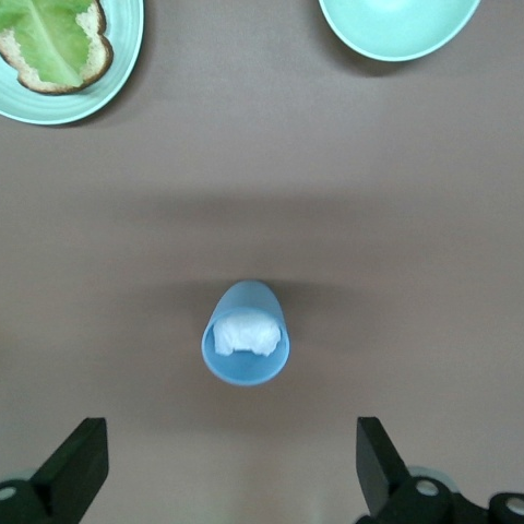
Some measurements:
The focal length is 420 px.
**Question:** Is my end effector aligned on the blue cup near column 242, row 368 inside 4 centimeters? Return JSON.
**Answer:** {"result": false}

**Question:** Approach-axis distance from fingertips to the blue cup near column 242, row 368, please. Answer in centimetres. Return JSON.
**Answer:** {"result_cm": 24.5}

